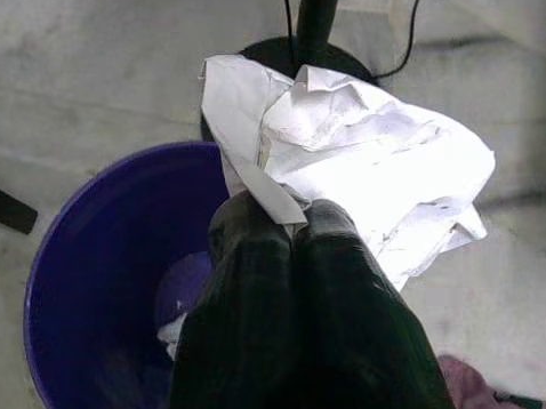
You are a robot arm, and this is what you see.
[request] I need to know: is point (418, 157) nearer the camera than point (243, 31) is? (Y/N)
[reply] Y
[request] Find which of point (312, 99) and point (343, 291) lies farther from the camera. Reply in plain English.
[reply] Probably point (312, 99).
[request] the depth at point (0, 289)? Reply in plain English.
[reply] Roughly 24.5 inches.
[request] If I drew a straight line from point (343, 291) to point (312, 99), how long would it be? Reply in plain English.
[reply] It comes to 2.4 inches.
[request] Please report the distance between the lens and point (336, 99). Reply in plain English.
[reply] Roughly 4.4 inches.
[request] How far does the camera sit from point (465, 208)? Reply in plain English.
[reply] Point (465, 208) sits about 5.1 inches away.
